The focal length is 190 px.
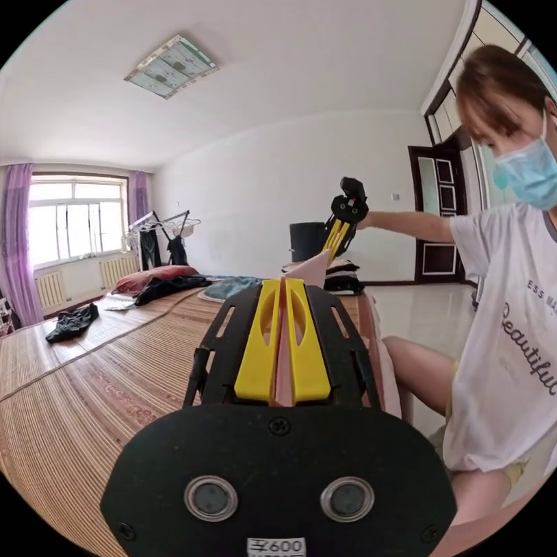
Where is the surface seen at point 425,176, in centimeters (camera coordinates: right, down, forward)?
(269.3, -187.3, 261.4)

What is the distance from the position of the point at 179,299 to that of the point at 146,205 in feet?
14.668

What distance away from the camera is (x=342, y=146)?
9.427 feet

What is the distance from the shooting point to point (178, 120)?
8.265ft

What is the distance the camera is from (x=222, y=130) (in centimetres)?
315.7

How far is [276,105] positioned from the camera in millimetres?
2559

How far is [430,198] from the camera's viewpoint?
2717 mm

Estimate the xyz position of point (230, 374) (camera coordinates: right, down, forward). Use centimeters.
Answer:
(-1.8, 3.6, 6.7)

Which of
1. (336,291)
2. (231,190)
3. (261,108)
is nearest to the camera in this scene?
(336,291)

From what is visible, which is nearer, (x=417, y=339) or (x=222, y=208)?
(x=417, y=339)

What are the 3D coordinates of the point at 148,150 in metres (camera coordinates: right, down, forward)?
(-2.900, -2.843, 3.179)

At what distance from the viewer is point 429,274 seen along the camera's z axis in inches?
122.01

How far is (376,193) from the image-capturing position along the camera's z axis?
2951mm

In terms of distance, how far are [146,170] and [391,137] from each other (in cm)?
573.0

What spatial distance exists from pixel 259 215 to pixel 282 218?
18.59 inches

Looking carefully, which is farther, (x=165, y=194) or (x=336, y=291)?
(x=165, y=194)

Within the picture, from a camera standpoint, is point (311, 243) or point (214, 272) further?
point (214, 272)

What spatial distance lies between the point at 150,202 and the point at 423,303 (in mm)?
6544

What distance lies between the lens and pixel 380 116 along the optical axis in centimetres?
246.9

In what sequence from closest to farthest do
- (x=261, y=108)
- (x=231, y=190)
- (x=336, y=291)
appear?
1. (x=336, y=291)
2. (x=261, y=108)
3. (x=231, y=190)

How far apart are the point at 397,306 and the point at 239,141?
13.777ft

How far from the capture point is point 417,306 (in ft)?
7.884

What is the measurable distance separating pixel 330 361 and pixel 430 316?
2885mm
